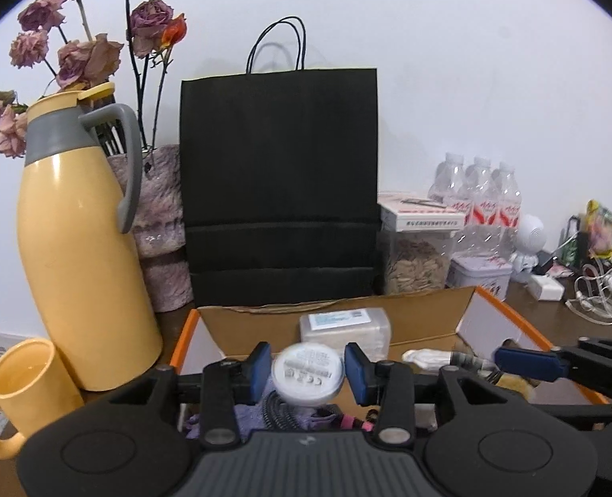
[request] From this vantage point, how far off is the spot at (222, 340) in m? A rough figure will do.
[reply] 0.30 m.
[request] does the spot at (418, 381) sit further than 0.05 m away from the lens
True or false?
[reply] True.
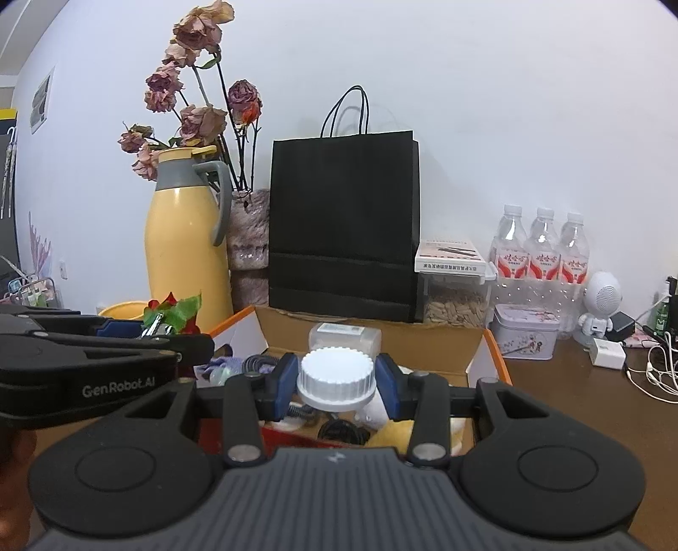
[request] From this vantage point, how far off is the spot at (472, 66) in m? A rough figure will do.
[reply] 0.44 m.
[request] does the spot at (536, 215) sit further than 0.2 m away from the lens
True or false?
[reply] True.
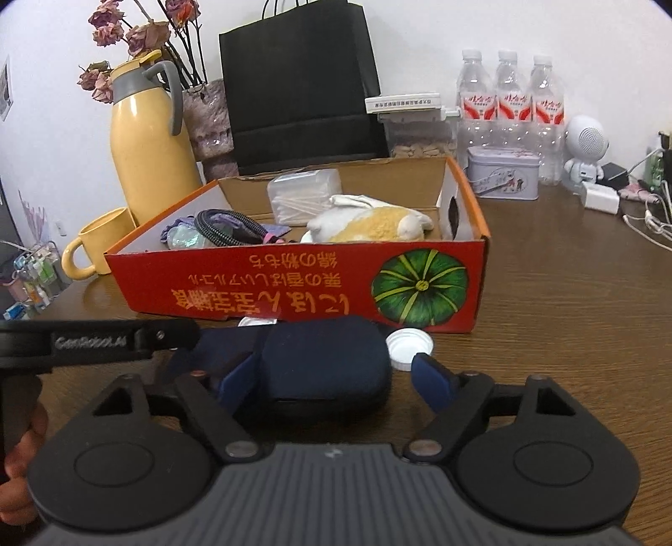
[request] From this vantage point, how far off is the spot at (184, 209) in m? A rough figure will do.
[reply] 0.36 m.
[request] does the spot at (370, 406) sit further than 0.09 m away from the lens
True or false?
[reply] True.
